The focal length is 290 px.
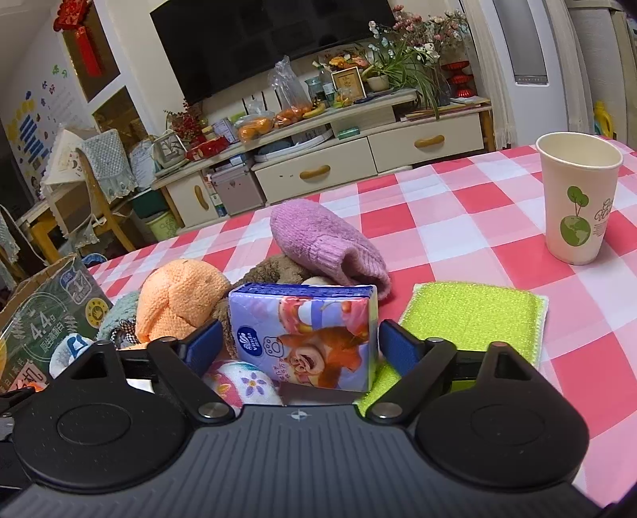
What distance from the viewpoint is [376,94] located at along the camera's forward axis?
3.715 feet

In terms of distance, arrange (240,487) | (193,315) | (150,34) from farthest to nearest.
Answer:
(150,34) > (193,315) > (240,487)

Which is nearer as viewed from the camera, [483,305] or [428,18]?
[483,305]

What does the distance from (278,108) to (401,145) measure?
683mm

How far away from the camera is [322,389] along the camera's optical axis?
0.14 metres

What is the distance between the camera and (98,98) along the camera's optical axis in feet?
4.70

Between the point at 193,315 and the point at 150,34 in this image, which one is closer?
the point at 193,315

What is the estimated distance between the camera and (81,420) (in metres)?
0.04

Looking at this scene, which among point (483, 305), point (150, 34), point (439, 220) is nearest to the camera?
point (483, 305)

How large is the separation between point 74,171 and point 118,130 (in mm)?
554

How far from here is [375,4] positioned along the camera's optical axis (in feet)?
3.22

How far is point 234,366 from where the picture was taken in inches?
4.39

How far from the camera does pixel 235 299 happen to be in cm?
12.4

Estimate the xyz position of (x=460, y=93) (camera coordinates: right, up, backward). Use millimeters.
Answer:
(756, 756, -1114)

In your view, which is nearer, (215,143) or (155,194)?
(215,143)

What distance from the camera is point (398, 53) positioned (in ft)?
3.47

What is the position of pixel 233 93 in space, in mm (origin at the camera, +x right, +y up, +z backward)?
(-367, 839, -1383)

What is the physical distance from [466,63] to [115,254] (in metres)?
2.49

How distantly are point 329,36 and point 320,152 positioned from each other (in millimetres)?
594

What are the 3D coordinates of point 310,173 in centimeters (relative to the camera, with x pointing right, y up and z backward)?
(3.7, 33.9, -125.7)

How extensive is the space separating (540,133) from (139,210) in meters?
2.14

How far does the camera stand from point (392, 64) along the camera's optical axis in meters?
1.09

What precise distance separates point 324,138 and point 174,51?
98.2 centimetres
